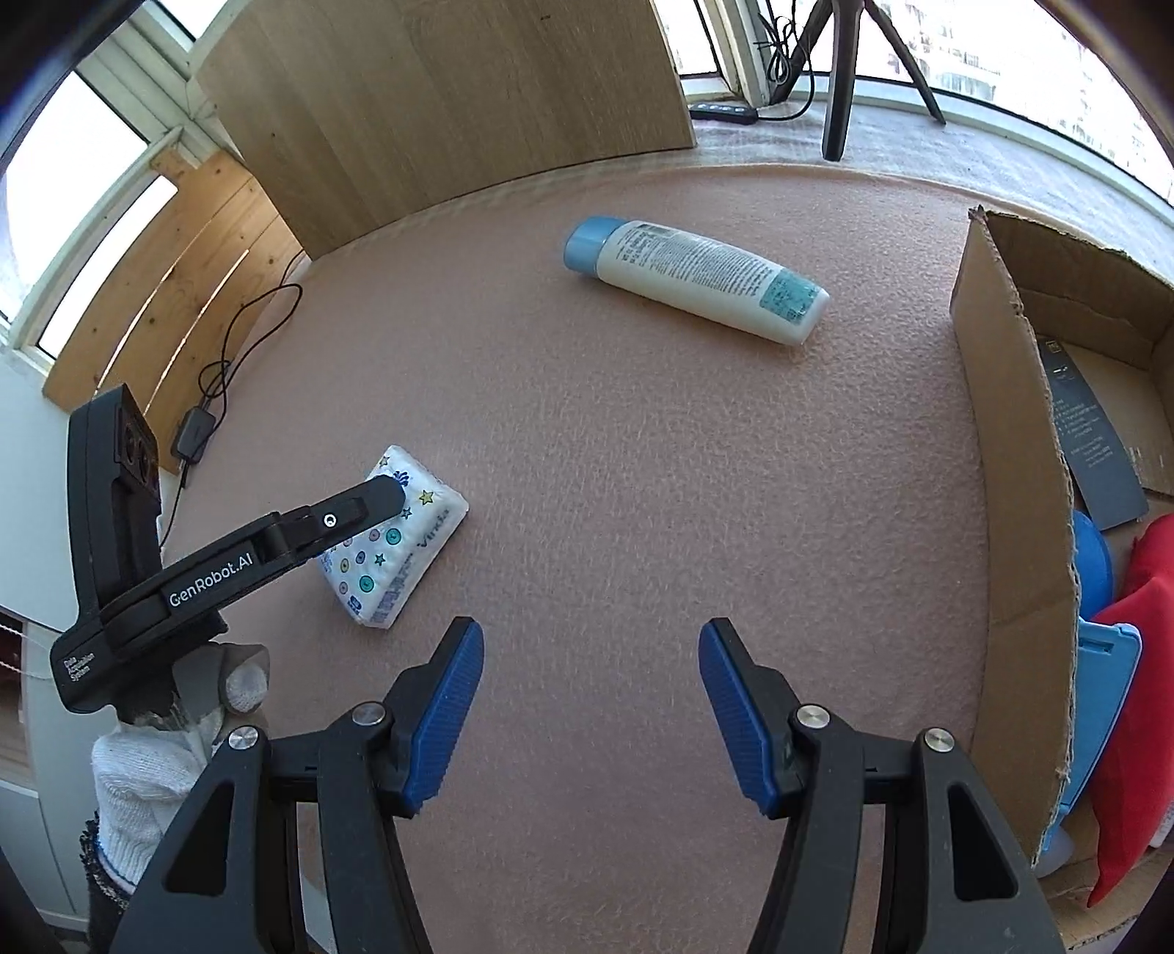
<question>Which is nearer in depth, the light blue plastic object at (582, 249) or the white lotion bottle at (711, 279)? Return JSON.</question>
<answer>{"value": "white lotion bottle"}</answer>
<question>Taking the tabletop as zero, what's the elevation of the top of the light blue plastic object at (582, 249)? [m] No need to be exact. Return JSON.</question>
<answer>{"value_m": 0.03}</answer>
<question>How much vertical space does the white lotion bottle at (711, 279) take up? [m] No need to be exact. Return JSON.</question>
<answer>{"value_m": 0.03}</answer>
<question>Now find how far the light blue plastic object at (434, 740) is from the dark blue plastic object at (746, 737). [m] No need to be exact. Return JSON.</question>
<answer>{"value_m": 0.06}</answer>
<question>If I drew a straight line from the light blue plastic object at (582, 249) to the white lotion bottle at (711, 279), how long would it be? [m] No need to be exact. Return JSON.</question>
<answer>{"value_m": 0.08}</answer>
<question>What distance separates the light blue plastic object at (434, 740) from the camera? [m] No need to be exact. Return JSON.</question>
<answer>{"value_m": 0.08}</answer>
